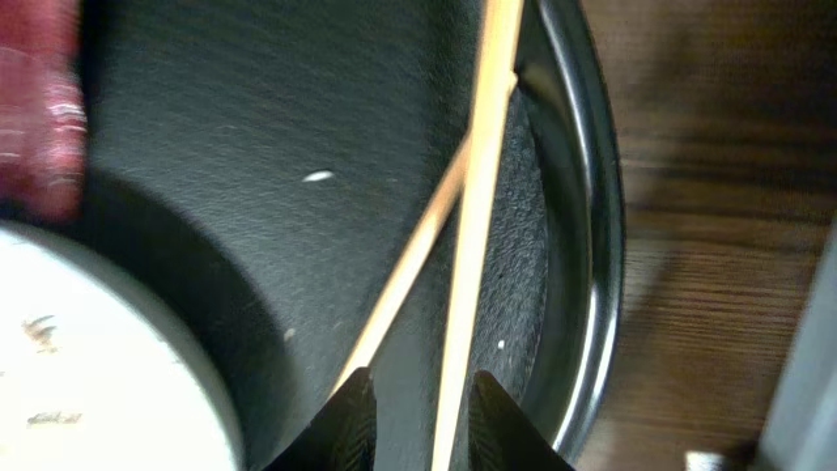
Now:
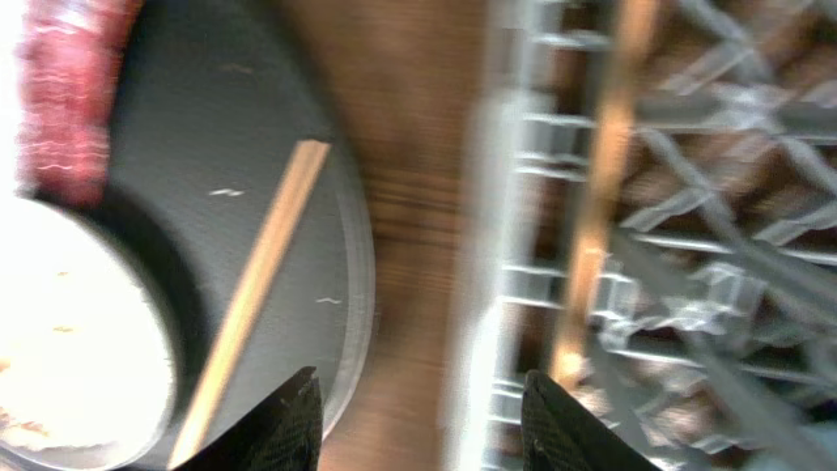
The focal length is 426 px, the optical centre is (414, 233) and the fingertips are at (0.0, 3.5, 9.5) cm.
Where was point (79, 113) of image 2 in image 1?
[26, 49]
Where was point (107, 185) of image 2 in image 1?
[91, 180]
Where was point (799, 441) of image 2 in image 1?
out of view
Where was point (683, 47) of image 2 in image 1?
out of view
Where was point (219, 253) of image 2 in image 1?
[312, 285]
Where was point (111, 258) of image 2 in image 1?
[118, 301]
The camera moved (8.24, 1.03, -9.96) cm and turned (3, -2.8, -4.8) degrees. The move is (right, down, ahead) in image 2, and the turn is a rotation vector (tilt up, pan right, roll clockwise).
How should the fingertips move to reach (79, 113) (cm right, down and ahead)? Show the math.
Match in image 1: (26, 49)
Lens distortion: small
Corrected for the turn = (26, 49) rotated by (-3, 2.8, 4.8) degrees = (85, 53)
Disparity in y = 53 - 113 = -60 px
Pixels from centre = 53 - 233 = -180 px
Depth = (focal length · move down - pixels from centre · move ahead) / disparity = (426 · 1.03 - (-180) · (-9.96)) / (-60) = (438.78 - 1792.8) / (-60) = -1354.02 / (-60) = 22.6 cm
Right of the camera ≈ -18.1 cm
Down from the camera ≈ -6.5 cm
From the fingertips = (right, down, depth) - fingertips = (-18.1, -6.5, 22.6) - (0.0, 3.5, 9.5) = (-18.1, -10.0, 13.1) cm
Between the fingers? no
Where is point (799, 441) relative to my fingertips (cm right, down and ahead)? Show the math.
Match in image 1: out of view, so can't triangulate
Depth ≈ 14.5 cm
Right of the camera = (x - centre x) · depth / focal length = (799 - 414) · 14.5 / 426 = 13.1 cm
Down from the camera = (y - centre y) · depth / focal length = (441 - 233) · 14.5 / 426 = 7.1 cm
From the fingertips = (right, down, depth) - fingertips = (13.1, 7.1, 14.5) - (0.0, 3.5, 9.5) = (13.1, 3.6, 5.0) cm
Between the fingers? no
